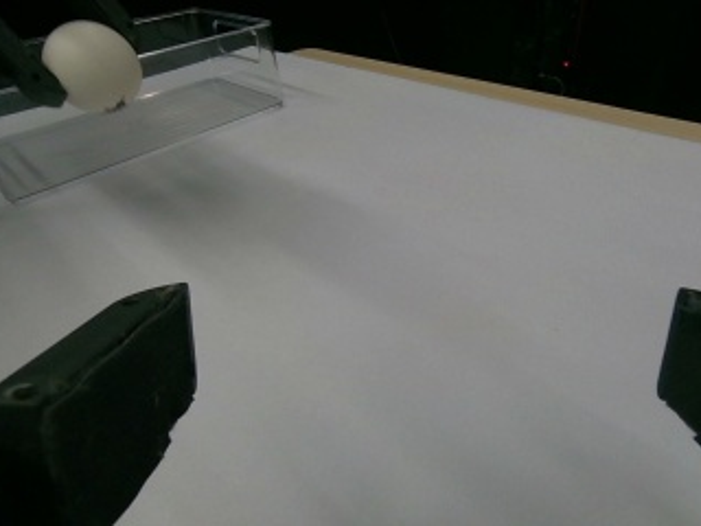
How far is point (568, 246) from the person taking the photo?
25.1cm

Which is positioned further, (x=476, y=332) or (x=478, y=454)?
(x=476, y=332)

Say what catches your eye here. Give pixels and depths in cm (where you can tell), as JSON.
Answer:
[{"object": "ball", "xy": [90, 64], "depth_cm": 21.6}, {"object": "tray", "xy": [123, 115]}]

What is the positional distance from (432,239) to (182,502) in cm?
17.5

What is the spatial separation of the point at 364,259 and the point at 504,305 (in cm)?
8.0

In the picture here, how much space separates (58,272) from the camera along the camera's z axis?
0.293 m

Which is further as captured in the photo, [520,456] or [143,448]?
[520,456]

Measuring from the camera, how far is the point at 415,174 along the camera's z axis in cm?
33.1

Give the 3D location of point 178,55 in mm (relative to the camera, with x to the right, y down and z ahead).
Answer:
(-139, -168, 393)

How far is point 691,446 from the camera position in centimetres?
15.9

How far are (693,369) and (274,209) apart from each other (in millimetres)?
268

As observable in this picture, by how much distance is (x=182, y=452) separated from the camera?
185 mm

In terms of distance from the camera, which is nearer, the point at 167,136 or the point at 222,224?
the point at 222,224

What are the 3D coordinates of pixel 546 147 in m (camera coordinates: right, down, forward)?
(0.144, -0.084, 0.340)

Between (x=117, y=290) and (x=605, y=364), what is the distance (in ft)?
0.820

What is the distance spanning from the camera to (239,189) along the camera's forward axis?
34.6 centimetres

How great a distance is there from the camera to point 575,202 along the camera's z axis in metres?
0.282

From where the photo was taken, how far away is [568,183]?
0.300 meters
